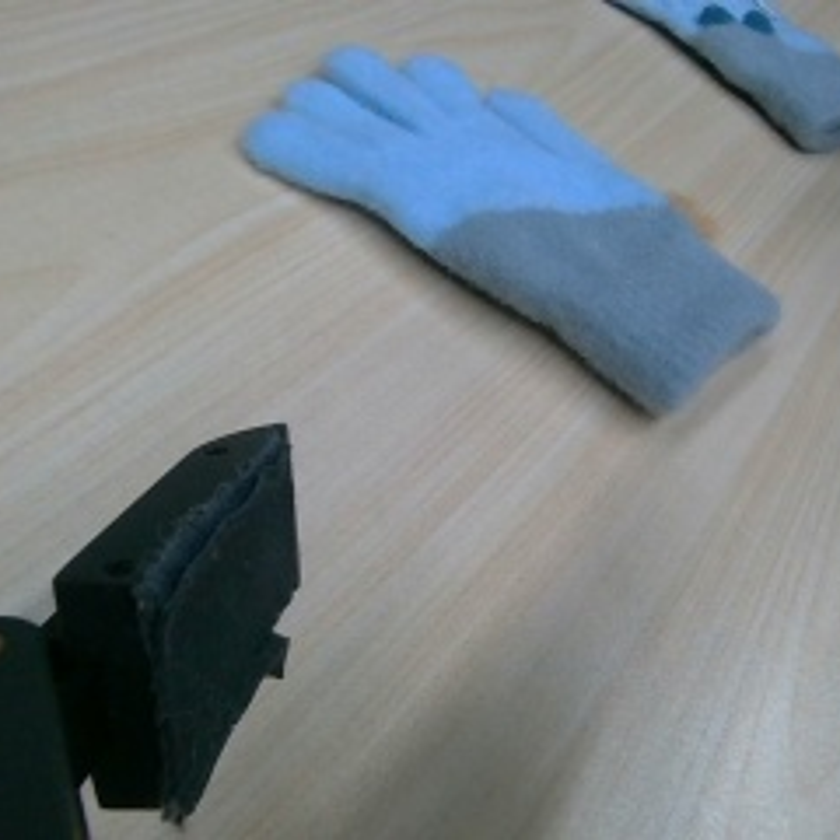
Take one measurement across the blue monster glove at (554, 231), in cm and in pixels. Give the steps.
True span ≈ 12.9 cm
Edge pixels: (311, 79), (739, 346)
Apparent span = √((739 − 311)² + (346 − 79)²) = 504 px
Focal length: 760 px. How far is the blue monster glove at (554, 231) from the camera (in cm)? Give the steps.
Depth = focal length × true span / apparent span = 760 × 12.9 / 504 = 19.5 cm
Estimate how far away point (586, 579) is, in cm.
14.4
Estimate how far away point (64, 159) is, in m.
0.165
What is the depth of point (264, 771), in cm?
11.0
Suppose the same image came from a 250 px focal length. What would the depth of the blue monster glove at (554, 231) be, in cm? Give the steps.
Depth = focal length × true span / apparent span = 250 × 12.9 / 504 = 6.4 cm
